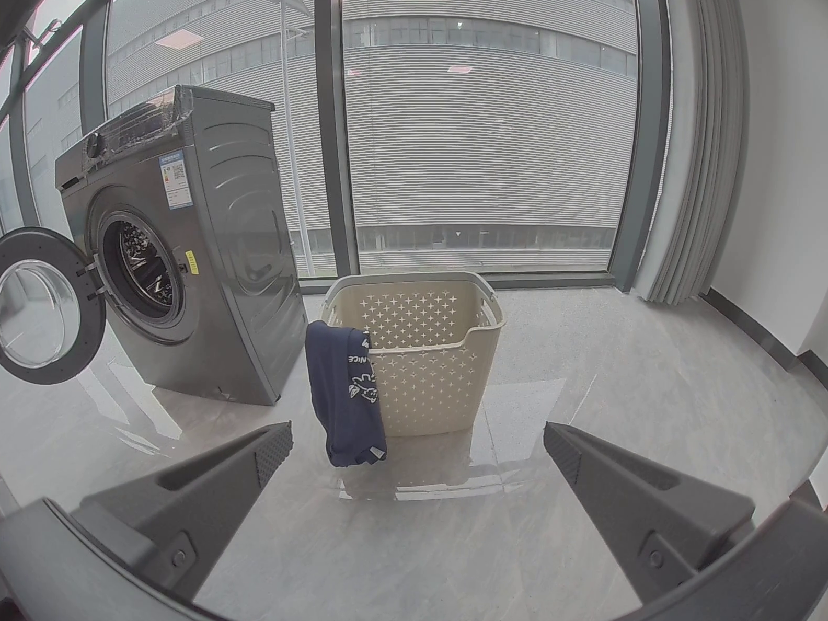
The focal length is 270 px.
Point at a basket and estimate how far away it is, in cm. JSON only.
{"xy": [433, 327], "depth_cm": 76.6}
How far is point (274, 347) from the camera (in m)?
0.744
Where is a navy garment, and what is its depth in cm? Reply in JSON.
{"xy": [342, 380], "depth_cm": 46.4}
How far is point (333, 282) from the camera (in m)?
1.353
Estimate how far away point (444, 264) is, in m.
1.378
